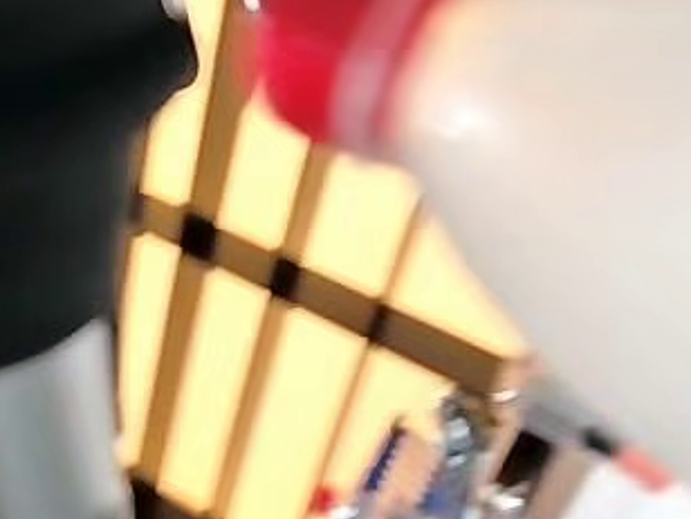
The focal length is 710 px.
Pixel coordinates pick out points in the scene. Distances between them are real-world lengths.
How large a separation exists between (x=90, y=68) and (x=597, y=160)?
5.7 centimetres

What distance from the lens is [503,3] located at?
0.096 metres

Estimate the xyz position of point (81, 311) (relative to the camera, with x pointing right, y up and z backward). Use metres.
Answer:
(-0.028, -0.006, -0.074)

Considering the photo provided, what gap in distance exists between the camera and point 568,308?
3.59 inches

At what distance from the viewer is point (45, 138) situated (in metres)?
0.060

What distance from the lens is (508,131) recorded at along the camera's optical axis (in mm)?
91

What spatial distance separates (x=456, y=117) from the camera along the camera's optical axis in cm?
9.5

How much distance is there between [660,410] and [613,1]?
0.049m

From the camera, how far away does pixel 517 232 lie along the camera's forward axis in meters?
0.093

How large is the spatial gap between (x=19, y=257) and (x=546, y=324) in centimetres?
6.5

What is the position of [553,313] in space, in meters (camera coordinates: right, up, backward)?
(0.026, -0.007, -0.093)

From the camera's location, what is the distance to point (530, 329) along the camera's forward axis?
0.099 metres

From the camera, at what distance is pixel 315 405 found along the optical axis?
1.484 meters

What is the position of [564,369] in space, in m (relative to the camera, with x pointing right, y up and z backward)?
(0.029, -0.015, -0.097)

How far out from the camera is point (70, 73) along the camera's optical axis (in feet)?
0.192

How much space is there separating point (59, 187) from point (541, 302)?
61 millimetres
